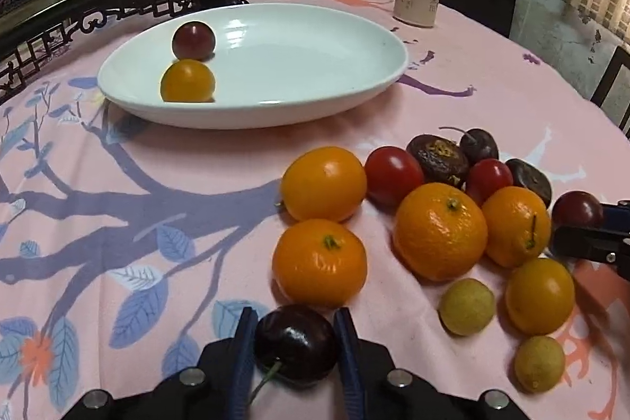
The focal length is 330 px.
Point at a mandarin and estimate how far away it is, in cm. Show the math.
Location: (320, 263)
Endpoints: (273, 253), (367, 273)
Span in pixels = √((367 - 273)² + (273 - 253)²) = 96 px
Physical span ≈ 3.7 cm
Depth = focal length × physical span / span in pixels = 330 × 3.7 / 96 = 12.7 cm
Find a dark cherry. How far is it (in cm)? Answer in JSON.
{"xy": [295, 343], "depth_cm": 10.2}
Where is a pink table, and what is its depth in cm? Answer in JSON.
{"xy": [30, 225], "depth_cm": 15.5}
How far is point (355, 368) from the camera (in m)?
0.086
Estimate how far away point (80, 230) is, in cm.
15.2
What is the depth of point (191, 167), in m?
0.182
